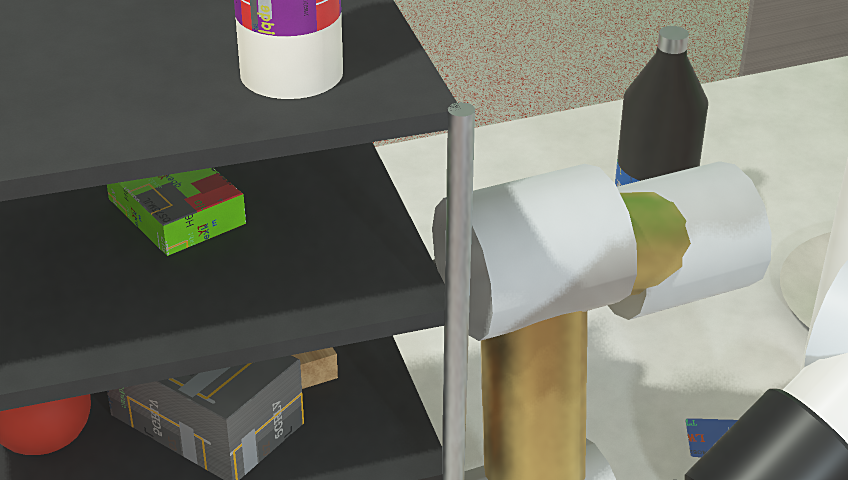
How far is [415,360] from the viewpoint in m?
1.528

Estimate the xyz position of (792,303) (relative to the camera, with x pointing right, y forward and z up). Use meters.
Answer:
(0.403, 1.581, -0.069)

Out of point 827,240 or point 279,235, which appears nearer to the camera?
point 279,235

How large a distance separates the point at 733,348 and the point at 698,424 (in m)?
0.130

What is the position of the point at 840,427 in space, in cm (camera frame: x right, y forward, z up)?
(22.5, 78.0, -10.1)

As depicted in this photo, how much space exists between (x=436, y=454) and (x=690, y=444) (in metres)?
0.504

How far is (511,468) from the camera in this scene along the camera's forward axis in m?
1.057

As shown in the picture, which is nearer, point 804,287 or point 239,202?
point 239,202

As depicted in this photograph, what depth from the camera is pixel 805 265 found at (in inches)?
64.67

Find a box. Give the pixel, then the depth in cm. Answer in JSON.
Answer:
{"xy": [180, 207], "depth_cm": 93.9}

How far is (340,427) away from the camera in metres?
1.018

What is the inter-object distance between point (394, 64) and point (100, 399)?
0.359 meters

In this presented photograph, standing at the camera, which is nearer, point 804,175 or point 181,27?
point 181,27

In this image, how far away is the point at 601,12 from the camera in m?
3.724

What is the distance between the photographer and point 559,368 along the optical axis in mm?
1011

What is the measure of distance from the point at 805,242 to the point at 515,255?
32.17 inches

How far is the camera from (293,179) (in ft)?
3.317

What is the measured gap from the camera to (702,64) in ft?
11.513
